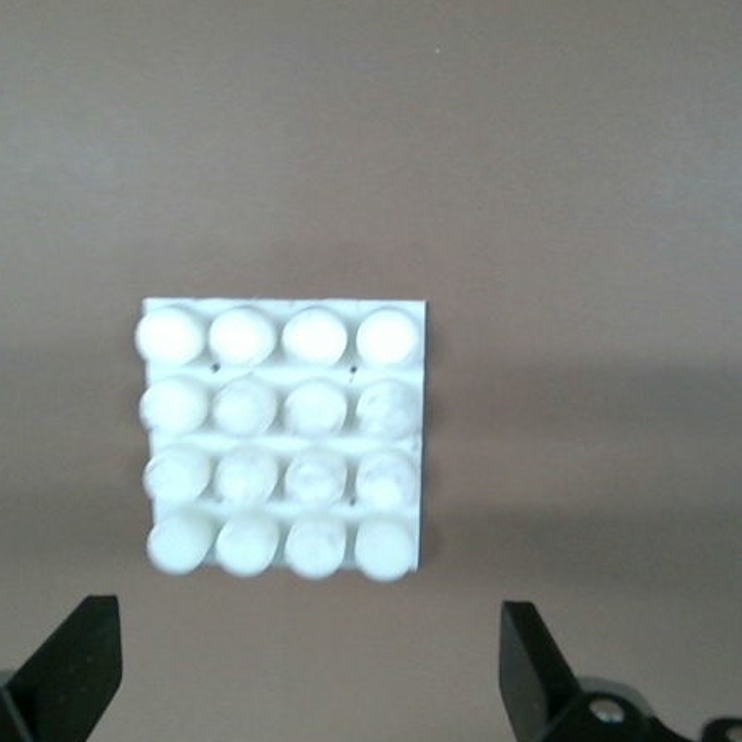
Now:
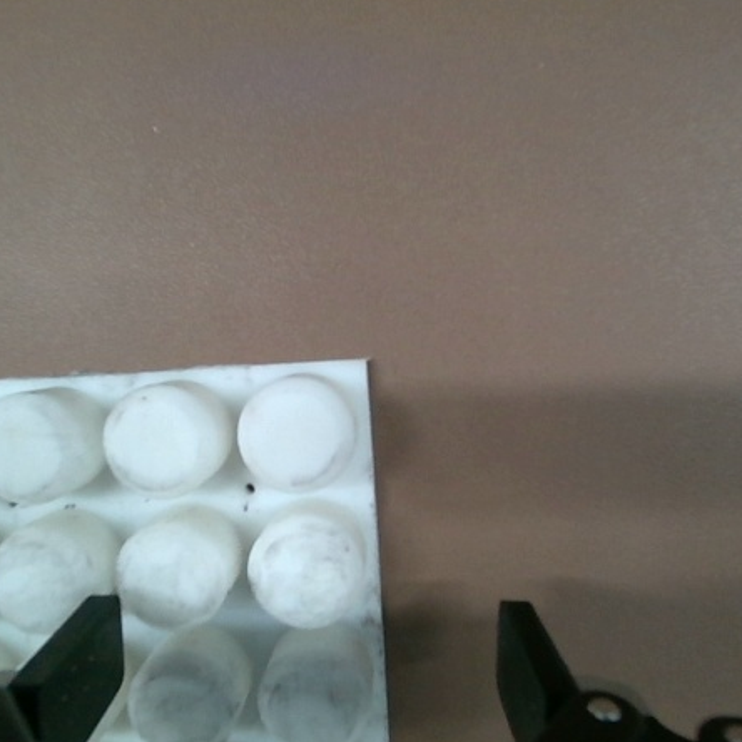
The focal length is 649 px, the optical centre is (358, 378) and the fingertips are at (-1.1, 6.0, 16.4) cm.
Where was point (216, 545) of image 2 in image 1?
[340, 398]
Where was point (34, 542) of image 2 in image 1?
[241, 389]
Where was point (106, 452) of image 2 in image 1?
[283, 344]
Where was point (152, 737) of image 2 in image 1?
[299, 497]
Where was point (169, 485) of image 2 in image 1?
[318, 363]
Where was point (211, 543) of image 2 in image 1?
[337, 396]
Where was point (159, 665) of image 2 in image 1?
[304, 459]
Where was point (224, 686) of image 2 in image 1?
[338, 472]
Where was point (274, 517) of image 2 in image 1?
[374, 383]
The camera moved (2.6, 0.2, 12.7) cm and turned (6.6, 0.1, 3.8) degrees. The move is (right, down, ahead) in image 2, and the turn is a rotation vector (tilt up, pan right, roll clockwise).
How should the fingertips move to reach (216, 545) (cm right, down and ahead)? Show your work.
Same point in image 1: (340, 398)
Lens distortion: small
Without the rotation = (340, 398) rotated by (-6.6, -0.1, -3.8) degrees = (343, 475)
Disparity in x = 343 - 216 = 127 px
Pixels from centre = 343 - 358 = -15 px
Depth = (focal length × move right - pixels from centre × move ahead) / disparity = (649 × 2.6 - (-15) × 12.7) / 127 = (1687.4 - (-190.5)) / 127 = 1877.9 / 127 = 14.8 cm
Right of the camera = (x - centre x) × depth / focal length = (216 - 358) × 14.8 / 649 = -3.2 cm
Down from the camera = (y - centre y) × depth / focal length = (545 - 378) × 14.8 / 649 = 3.8 cm
Offset = (right, down, depth) - fingertips = (-3.2, 3.8, 14.8) - (-1.1, 6.0, 16.4) = (-2.1, -2.2, -1.6) cm
Is that point where the fingertips would close? no
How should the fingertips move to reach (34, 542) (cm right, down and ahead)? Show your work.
Same point in image 1: (241, 389)
Lens distortion: small
Without the rotation = (241, 389) rotated by (-6.6, -0.1, -3.8) degrees = (242, 472)
Disparity in x = 242 - 34 = 208 px
Pixels from centre = 242 - 358 = -116 px
Depth = (focal length × move right - pixels from centre × move ahead) / disparity = (649 × 2.6 - (-116) × 12.7) / 208 = (1687.4 - (-1473.2)) / 208 = 3160.6 / 208 = 15.2 cm
Right of the camera = (x - centre x) × depth / focal length = (34 - 358) × 15.2 / 649 = -7.6 cm
Down from the camera = (y - centre y) × depth / focal length = (542 - 378) × 15.2 / 649 = 3.8 cm
Offset = (right, down, depth) - fingertips = (-7.6, 3.8, 15.2) - (-1.1, 6.0, 16.4) = (-6.5, -2.2, -1.2) cm
Is that point where the fingertips would close? no
